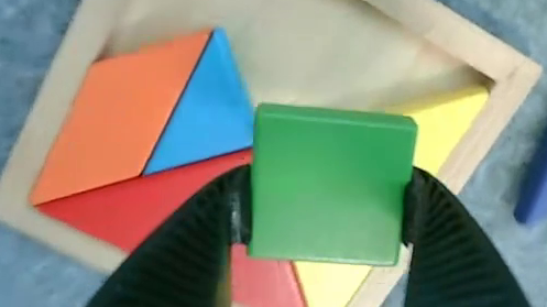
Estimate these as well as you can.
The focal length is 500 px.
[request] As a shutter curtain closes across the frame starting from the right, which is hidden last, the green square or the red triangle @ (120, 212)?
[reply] the red triangle
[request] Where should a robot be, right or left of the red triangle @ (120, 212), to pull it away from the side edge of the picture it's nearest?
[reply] right
